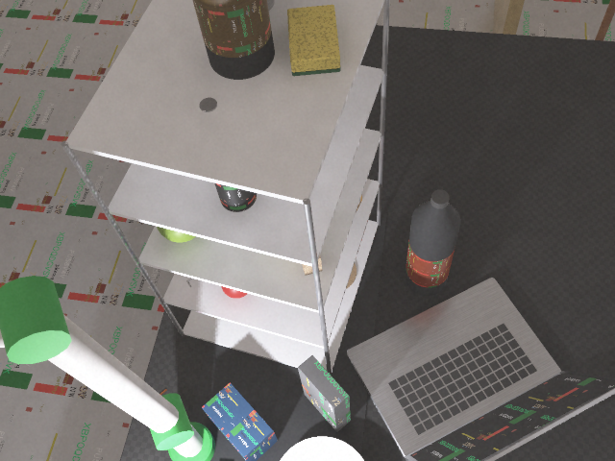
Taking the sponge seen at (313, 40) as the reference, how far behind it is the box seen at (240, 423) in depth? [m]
0.36m
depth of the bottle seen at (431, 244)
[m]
1.23m
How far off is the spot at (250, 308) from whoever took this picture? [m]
1.25m
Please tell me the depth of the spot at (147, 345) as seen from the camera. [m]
2.12m
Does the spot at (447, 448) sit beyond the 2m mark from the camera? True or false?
false
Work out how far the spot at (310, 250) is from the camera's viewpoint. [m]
0.88m
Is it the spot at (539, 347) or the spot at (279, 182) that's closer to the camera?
the spot at (279, 182)
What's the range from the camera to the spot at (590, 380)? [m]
1.18m
